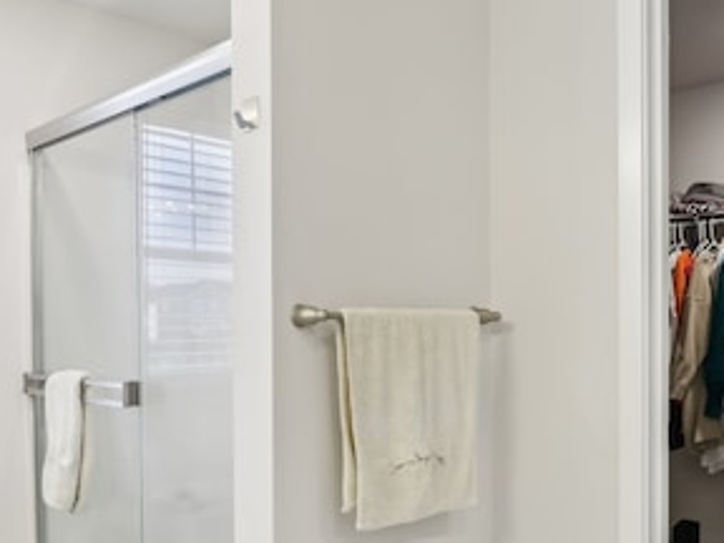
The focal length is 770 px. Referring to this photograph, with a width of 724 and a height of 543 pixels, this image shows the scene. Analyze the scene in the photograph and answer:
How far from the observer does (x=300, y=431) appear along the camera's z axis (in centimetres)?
163

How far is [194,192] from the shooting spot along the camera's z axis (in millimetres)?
2137

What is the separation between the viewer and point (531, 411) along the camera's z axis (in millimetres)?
2001

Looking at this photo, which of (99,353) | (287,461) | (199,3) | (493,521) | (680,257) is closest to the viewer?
(287,461)

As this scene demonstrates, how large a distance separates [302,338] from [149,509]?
3.21 ft

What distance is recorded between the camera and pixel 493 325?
2.07 meters

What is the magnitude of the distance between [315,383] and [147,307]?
0.81m

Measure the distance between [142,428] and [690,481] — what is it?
120 inches

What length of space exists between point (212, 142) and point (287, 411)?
2.70 ft

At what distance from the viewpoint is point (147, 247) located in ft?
7.50

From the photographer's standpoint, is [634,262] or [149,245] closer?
[634,262]

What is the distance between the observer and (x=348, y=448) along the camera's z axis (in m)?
1.66

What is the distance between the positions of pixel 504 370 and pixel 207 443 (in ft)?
2.70

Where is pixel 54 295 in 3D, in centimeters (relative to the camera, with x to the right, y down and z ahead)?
(-110, 9, 271)

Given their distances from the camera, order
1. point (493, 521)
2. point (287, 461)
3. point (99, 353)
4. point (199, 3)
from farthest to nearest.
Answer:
point (199, 3)
point (99, 353)
point (493, 521)
point (287, 461)

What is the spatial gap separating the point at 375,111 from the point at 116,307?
3.59 feet

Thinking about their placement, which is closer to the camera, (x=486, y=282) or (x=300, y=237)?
(x=300, y=237)

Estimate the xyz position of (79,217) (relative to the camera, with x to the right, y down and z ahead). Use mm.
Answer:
(-957, -178, 2600)

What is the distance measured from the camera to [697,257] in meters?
3.60

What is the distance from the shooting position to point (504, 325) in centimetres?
207

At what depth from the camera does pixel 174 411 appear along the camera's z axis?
2.15 meters

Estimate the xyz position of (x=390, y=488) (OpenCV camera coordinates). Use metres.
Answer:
(0.06, 0.49, 1.70)
